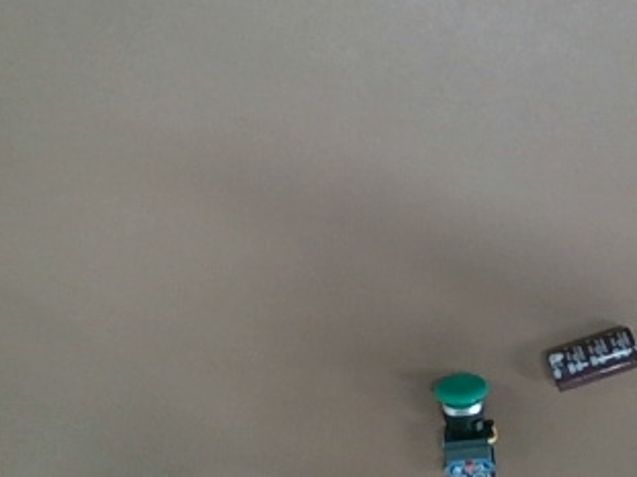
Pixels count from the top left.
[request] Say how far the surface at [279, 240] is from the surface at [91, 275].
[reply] 5.7 in.
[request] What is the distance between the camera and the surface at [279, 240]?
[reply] 22.9 in.
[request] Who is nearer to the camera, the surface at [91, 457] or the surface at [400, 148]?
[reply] The surface at [400, 148].
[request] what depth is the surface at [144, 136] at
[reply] 23.1 in.
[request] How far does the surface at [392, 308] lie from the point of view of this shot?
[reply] 22.7 in.
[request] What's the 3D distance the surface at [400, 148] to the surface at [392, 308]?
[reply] 4.6 in.
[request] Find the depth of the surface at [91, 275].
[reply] 24.2 in.
